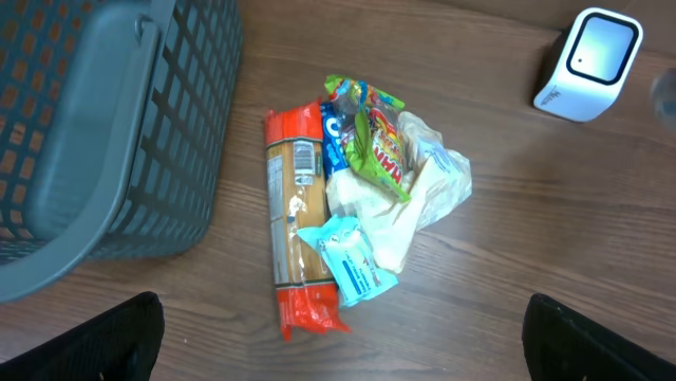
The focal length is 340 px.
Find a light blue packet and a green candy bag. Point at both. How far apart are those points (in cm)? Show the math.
Light blue packet: pixel (349, 259), depth ≈ 39.8 cm
Green candy bag: pixel (377, 143), depth ≈ 39.8 cm
Offset in the image plane ≈ 13.8 cm
Depth offset = 39.8 - 39.8 = 0.0 cm
Total distance = sqrt(offset in the image plane^2 + depth offset^2) = sqrt(13.8^2 + 0.0^2) = 13.8 cm
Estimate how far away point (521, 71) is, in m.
0.53
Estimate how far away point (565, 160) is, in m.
0.49
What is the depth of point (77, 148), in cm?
48.3
